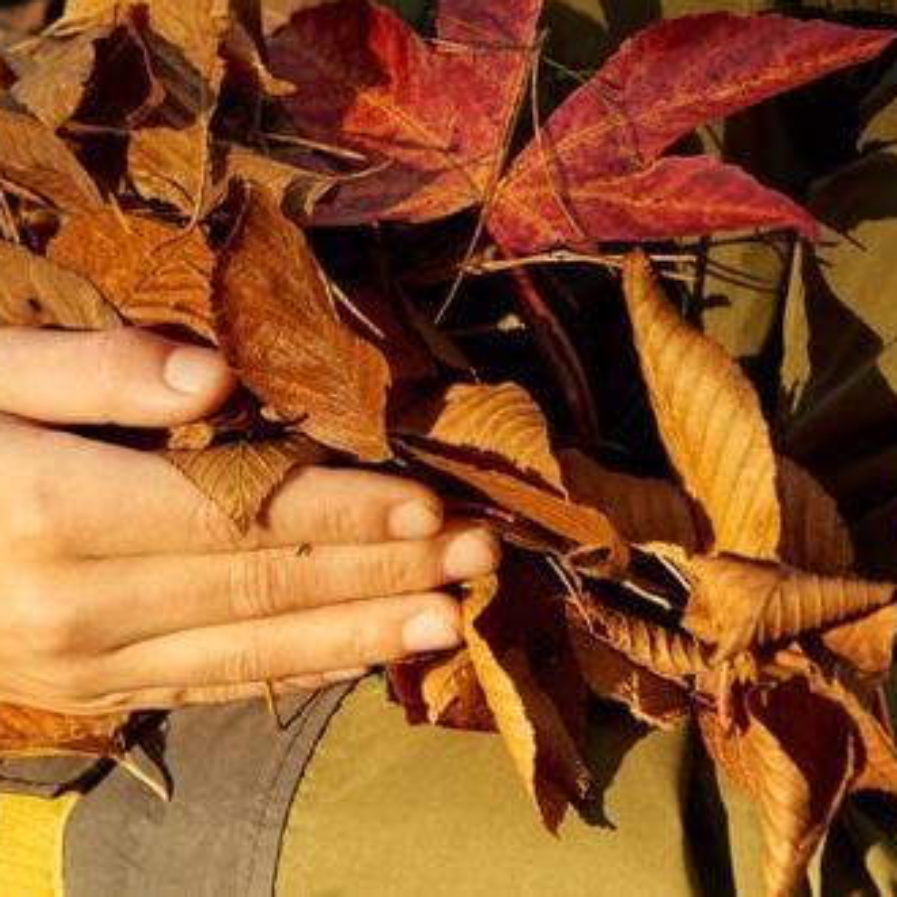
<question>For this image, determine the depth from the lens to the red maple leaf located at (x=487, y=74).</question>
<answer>The depth is 0.730m.</answer>
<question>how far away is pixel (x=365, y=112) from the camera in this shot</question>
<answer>I'd estimate 0.738m.</answer>
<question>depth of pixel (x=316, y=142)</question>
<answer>Maybe 0.733m.</answer>
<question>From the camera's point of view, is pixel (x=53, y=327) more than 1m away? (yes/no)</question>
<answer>No</answer>
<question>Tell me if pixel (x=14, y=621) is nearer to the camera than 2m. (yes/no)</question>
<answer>Yes</answer>
